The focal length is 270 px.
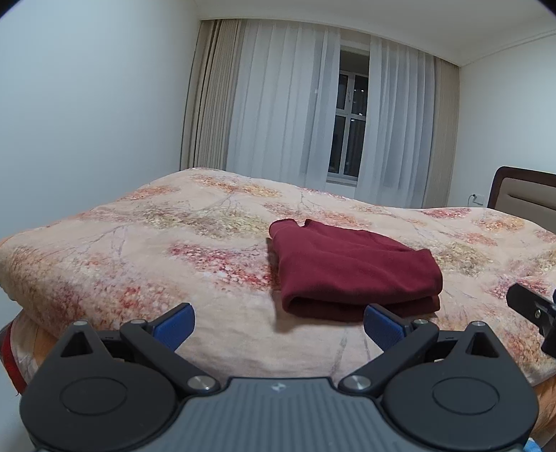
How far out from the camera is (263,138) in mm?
2771

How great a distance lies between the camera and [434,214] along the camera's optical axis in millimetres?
981

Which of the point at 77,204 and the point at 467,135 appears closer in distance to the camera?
the point at 77,204

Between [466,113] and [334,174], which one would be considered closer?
[466,113]

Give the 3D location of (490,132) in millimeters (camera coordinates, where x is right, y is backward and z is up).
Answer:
(2111, -1901, 971)

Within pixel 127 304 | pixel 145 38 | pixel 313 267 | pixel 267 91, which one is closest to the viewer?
pixel 127 304

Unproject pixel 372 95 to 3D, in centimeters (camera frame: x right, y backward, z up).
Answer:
(105.3, -260.1, 147.8)

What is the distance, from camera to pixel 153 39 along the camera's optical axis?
5.319 feet

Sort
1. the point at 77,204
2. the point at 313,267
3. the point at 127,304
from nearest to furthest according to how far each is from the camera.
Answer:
the point at 127,304, the point at 313,267, the point at 77,204

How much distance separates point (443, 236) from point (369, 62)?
291.1 cm

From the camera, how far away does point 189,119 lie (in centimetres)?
267.9

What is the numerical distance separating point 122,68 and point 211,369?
202.6 cm

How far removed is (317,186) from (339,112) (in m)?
1.31

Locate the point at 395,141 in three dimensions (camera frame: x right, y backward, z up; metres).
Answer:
(1.329, -2.704, 0.969)

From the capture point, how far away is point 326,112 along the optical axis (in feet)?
8.81

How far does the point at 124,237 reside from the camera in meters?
0.37

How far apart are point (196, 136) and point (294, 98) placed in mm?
1146

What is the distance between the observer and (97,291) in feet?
0.74

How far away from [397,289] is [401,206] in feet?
9.63

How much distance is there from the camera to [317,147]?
9.118 feet

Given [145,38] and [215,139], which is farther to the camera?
[215,139]

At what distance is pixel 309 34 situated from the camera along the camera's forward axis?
244.3 centimetres

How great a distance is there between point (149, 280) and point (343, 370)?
0.704 feet
